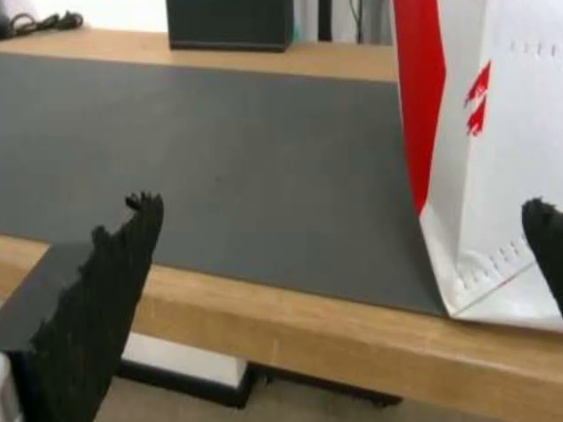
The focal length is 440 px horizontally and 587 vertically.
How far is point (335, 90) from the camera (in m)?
0.541
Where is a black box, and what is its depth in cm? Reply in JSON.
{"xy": [217, 8], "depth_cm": 71.8}
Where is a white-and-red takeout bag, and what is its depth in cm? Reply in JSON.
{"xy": [562, 15], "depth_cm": 16.3}
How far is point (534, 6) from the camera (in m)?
0.165
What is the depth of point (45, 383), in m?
0.077
